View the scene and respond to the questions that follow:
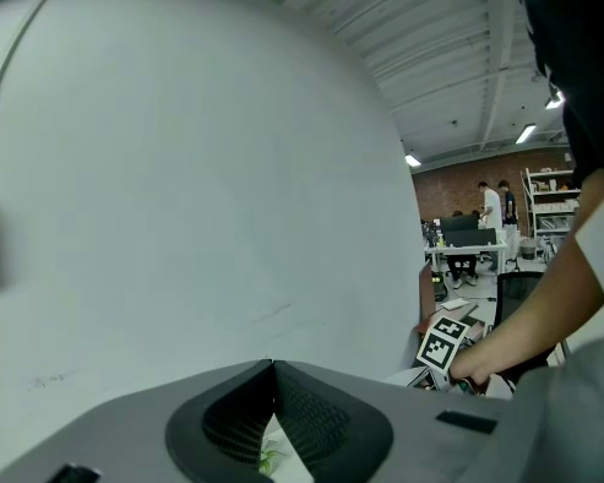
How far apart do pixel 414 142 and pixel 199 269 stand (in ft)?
16.888

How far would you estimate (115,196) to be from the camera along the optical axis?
0.649ft

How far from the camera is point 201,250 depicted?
28.5 cm

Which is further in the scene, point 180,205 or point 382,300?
point 382,300

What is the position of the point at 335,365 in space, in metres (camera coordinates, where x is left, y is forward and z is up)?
(-0.113, 0.489, -0.375)

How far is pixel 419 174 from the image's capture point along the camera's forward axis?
551.8 centimetres

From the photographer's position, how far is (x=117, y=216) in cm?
19.7

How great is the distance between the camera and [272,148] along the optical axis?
0.432 meters

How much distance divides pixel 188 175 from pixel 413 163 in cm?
545.7

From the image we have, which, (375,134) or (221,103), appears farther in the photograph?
(375,134)

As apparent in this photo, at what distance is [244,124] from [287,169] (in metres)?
0.147

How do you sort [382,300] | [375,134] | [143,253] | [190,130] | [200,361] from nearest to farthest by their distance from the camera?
[143,253]
[200,361]
[190,130]
[382,300]
[375,134]

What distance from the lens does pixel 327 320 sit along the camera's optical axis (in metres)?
0.486

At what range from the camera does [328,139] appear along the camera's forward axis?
0.616 metres

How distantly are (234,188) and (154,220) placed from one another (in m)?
0.161

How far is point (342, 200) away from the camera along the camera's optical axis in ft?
2.002

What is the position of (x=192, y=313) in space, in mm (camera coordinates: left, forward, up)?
(179, 256, -116)

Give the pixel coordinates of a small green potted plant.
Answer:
(270, 459)
